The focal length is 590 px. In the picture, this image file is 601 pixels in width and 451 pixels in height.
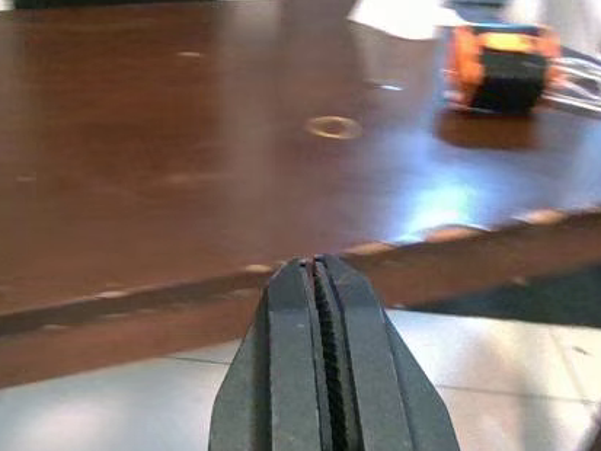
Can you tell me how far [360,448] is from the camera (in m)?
0.069

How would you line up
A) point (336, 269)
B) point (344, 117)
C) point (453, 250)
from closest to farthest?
point (336, 269) < point (453, 250) < point (344, 117)

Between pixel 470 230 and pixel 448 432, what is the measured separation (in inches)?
12.72

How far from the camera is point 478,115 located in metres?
0.550

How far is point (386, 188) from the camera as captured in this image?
424mm

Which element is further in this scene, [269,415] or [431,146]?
[431,146]

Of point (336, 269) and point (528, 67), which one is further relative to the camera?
point (528, 67)

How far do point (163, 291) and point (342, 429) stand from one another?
0.850ft

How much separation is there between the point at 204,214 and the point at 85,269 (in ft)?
0.284

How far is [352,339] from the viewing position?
0.269 ft

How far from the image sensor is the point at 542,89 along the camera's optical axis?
54.2cm

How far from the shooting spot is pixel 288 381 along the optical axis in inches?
3.01

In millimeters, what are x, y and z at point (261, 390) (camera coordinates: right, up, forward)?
(-5, -21, 77)

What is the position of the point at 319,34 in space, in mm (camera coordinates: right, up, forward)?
(26, 263, 803)

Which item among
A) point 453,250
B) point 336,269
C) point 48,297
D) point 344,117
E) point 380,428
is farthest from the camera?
point 344,117

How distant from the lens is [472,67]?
0.529m

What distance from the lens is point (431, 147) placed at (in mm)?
486

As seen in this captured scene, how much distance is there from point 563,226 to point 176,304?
26.5 cm

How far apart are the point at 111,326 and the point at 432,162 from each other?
0.897 feet

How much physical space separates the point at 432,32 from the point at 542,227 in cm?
47.7

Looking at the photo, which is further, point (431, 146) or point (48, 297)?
point (431, 146)

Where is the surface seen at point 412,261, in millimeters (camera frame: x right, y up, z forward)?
(70, -21, 378)

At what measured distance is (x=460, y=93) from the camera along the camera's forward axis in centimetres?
55.1
